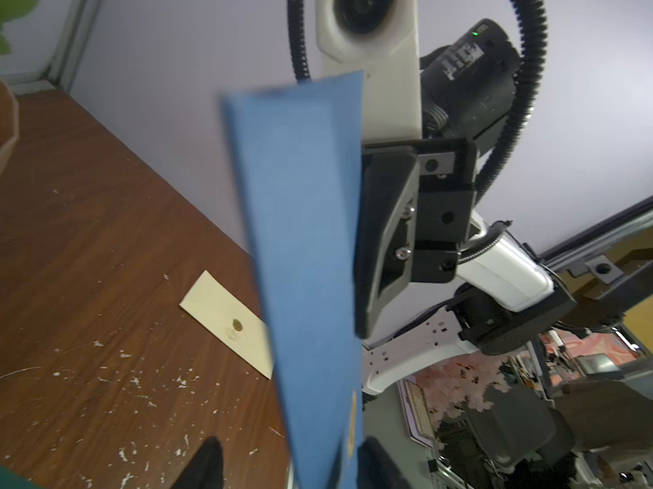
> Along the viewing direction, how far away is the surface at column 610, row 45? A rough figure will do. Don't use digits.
Fifty-eight centimetres
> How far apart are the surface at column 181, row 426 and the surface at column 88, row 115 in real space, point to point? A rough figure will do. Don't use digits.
Sixty centimetres
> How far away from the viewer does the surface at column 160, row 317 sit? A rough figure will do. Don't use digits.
Forty-five centimetres
